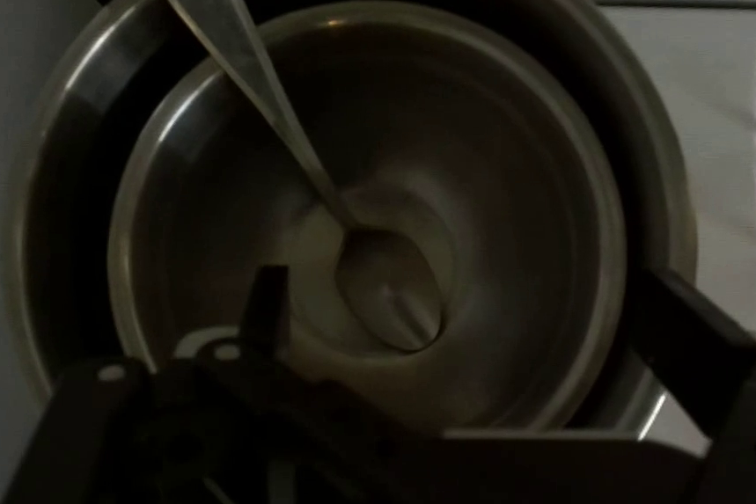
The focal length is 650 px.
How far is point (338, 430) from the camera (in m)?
0.088
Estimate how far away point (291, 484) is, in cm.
9.8
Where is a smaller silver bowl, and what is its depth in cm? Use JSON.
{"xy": [451, 133], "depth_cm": 25.8}
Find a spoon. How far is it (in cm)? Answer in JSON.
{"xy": [385, 273], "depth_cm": 28.7}
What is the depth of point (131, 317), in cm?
23.0
